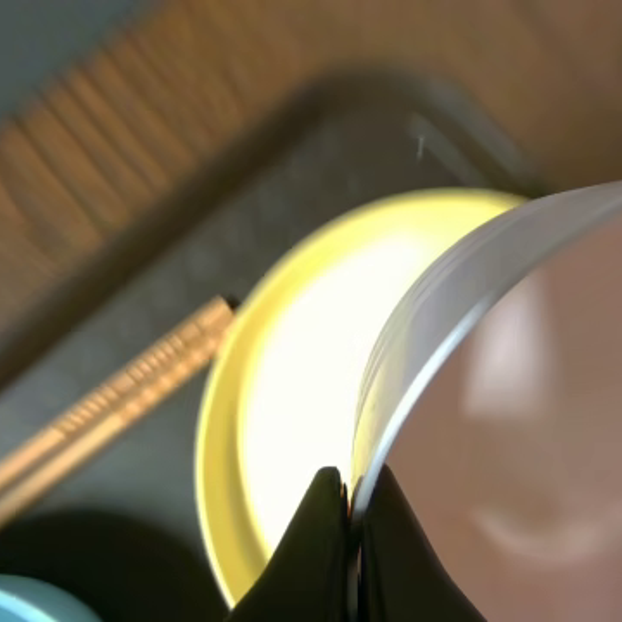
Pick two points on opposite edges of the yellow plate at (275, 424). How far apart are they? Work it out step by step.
Real span ≈ 14.4 cm
Edges: (204, 542), (420, 192)
Apparent span = sqrt((420 - 204)^2 + (542 - 192)^2) = 411 px
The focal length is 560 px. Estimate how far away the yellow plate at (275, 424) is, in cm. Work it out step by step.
Depth = focal length * real span / apparent span = 560 * 14.4 / 411 = 19.6 cm
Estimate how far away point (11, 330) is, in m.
0.20
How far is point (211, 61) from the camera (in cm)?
23.5
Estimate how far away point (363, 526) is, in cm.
7.2
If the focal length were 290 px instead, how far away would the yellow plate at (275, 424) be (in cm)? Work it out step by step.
Depth = focal length * real span / apparent span = 290 * 14.4 / 411 = 10.2 cm
